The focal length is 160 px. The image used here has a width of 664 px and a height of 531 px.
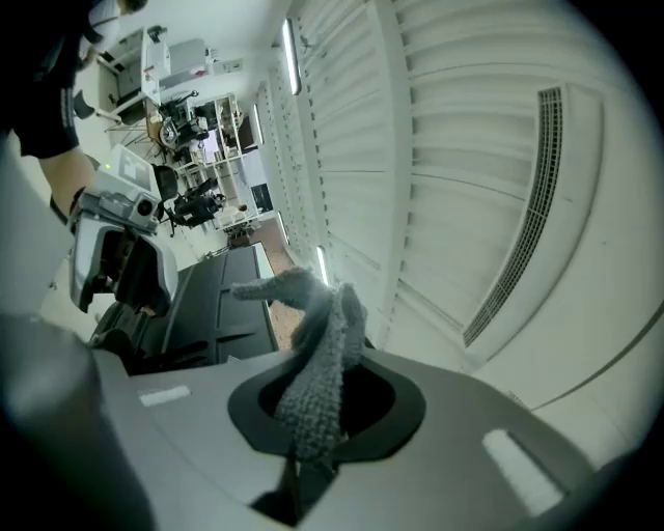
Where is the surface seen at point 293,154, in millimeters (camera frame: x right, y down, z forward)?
(-927, -2553, 3091)

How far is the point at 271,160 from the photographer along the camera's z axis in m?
4.160

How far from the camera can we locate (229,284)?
39.6cm

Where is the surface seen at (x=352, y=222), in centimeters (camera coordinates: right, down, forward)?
(25.9, -59.1, 211.1)

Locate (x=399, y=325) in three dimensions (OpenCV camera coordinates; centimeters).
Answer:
(90.8, 82.2, 196.9)

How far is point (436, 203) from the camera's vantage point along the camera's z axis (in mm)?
1007

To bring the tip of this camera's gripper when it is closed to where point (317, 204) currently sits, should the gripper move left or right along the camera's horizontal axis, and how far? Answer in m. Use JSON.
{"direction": "left", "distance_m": 0.270}

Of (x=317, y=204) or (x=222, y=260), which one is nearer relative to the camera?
(x=222, y=260)

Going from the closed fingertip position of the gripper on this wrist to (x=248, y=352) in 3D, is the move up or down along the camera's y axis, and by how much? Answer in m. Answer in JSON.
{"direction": "down", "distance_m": 0.105}

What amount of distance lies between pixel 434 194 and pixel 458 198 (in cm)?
19.1

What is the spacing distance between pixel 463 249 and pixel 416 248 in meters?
0.438

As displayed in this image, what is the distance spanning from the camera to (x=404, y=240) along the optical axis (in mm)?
1416

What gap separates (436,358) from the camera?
146.1 cm

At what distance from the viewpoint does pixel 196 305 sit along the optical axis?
1.058 feet

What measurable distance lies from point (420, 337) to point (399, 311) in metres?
0.411

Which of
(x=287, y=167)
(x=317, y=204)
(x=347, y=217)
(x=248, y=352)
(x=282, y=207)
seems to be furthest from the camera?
(x=282, y=207)

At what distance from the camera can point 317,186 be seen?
8.217ft

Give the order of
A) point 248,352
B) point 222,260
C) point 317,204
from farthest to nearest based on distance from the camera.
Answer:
point 317,204 → point 222,260 → point 248,352

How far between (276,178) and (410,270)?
4.894 metres

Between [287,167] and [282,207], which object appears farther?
[282,207]

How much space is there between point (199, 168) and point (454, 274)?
5.619m

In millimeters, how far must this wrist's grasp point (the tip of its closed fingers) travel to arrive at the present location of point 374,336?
2856

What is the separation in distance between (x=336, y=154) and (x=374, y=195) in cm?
87.7

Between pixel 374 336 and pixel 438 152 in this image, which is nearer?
pixel 438 152

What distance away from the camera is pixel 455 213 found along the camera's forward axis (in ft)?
2.932

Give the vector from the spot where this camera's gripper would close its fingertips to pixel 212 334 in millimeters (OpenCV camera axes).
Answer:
(-243, 90, 153)

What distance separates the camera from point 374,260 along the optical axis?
1930mm
